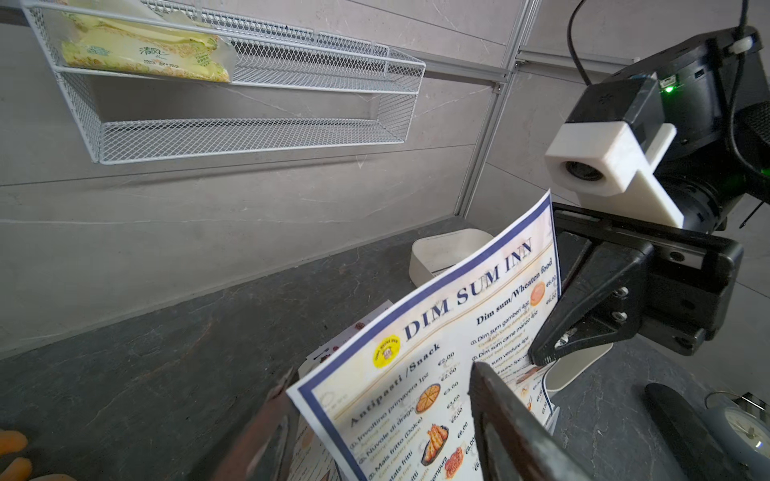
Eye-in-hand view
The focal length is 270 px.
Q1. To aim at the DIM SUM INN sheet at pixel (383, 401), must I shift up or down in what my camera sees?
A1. down

